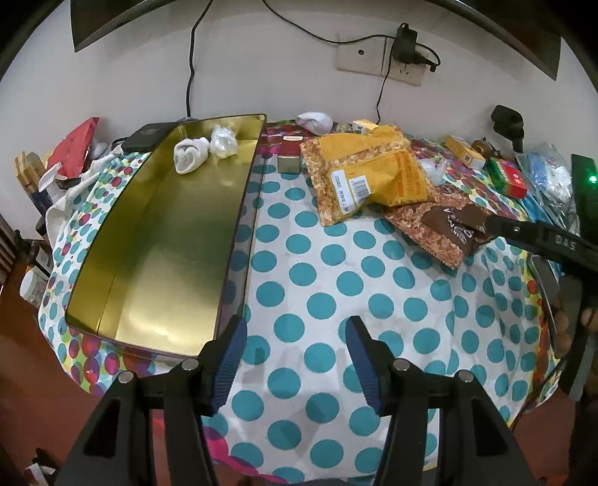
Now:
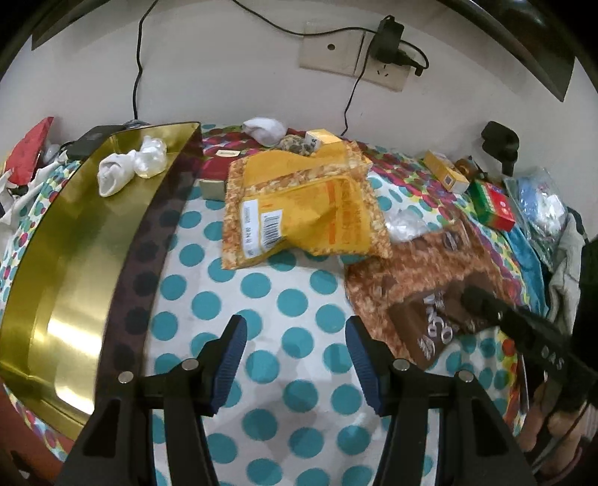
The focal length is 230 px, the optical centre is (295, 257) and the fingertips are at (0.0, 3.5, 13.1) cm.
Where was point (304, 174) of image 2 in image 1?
[376, 149]
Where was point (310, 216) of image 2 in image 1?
[387, 178]
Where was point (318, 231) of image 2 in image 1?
[392, 188]
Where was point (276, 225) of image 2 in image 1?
[364, 186]
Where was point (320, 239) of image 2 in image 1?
[393, 194]
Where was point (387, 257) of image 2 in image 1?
[437, 201]
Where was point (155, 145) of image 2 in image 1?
[227, 132]
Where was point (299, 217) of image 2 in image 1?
[380, 179]
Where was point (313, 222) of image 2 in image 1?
[390, 182]
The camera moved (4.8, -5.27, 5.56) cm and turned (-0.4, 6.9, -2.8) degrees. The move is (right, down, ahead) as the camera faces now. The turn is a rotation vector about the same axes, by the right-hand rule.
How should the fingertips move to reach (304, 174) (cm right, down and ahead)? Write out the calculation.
Same point in image 1: (376, 149)
Lens distortion: too large to triangulate
Estimated depth ~ 17.1 cm
Right of the camera ~ 0.7 cm
Down from the camera ~ -6.5 cm
Offset = (right, down, depth) - fingertips = (0.7, -6.5, 17.1) - (0.0, 3.5, 13.1) = (0.7, -10.0, 4.0) cm
Would closing now pinch that exact spot? no
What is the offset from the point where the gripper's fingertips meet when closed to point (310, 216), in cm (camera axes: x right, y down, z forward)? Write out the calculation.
Same point in image 1: (387, 178)
Lens distortion: too large to triangulate
Estimated depth ~ 17.1 cm
Right of the camera = (x - centre x) * depth / focal length = (310 - 295) * 17.1 / 230 = 1.1 cm
Down from the camera = (y - centre y) * depth / focal length = (216 - 257) * 17.1 / 230 = -3.0 cm
Offset = (right, down, depth) - fingertips = (1.1, -3.0, 17.1) - (0.0, 3.5, 13.1) = (1.1, -6.5, 4.0) cm
Would closing now pinch that exact spot? no
